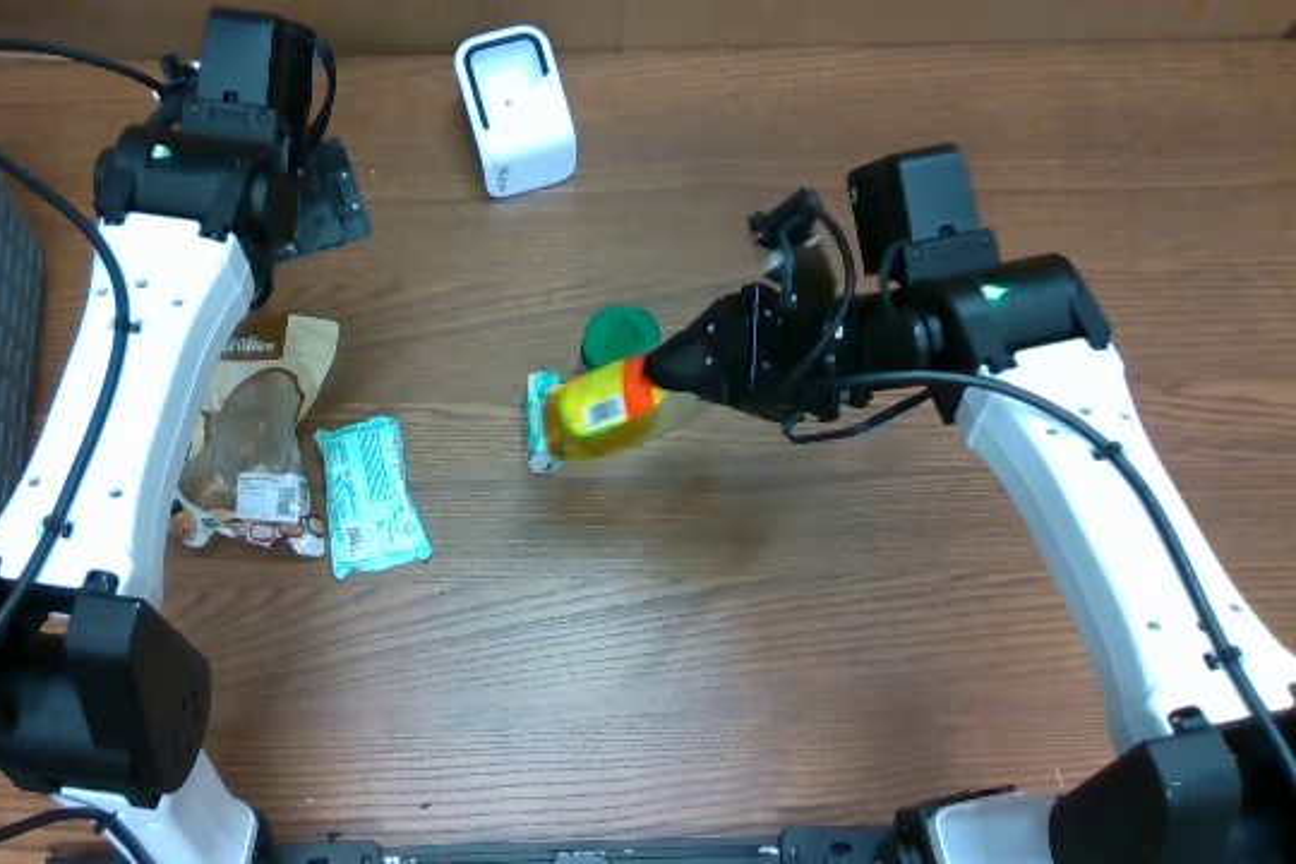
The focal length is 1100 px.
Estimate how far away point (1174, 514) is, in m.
0.455
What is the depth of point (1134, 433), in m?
0.477
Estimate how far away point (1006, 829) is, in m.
0.587
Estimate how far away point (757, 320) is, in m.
0.637
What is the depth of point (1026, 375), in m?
0.493
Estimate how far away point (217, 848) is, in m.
0.637
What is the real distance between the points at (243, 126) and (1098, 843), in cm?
52.0
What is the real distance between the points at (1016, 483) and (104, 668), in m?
0.402
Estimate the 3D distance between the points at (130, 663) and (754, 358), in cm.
37.7
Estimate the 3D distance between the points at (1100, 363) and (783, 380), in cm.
19.0
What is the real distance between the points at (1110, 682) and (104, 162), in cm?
51.2
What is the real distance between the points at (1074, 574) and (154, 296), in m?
0.419
